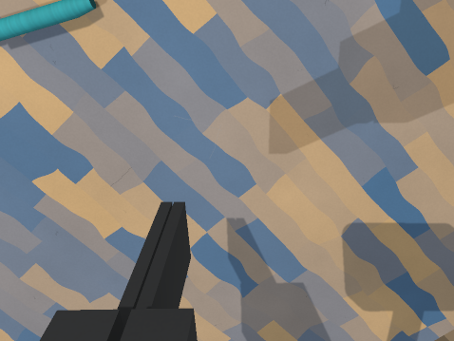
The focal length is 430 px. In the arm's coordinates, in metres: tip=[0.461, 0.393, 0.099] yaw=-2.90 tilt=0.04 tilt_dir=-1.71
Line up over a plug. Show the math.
Plug: pixel (28, 21)
Going straight down, the gripper lands at: (196, 168)
Error right in the picture ≈ -0.055 m
Error up in the picture ≈ 0.063 m
Picture right, in the arm's axes = (cos(yaw), sin(yaw)) = (cos(-2.90), sin(-2.90)) = (-0.971, -0.239)
Picture up, in the arm's axes = (-sin(yaw), cos(yaw)) = (0.239, -0.971)
Move = error right × picture right + error up × picture up = -0.055 × (-0.971, -0.239) + 0.063 × (0.239, -0.971) = (0.068, -0.048) m
Target = tip + move = (0.461, 0.393) + (0.068, -0.048) = (0.529, 0.345) m
Distance to move = √(0.068² + (-0.048)²) = 0.083 m
Lined up before moving (within 0.02 m)? 0.083 ≥ 0.02, so no
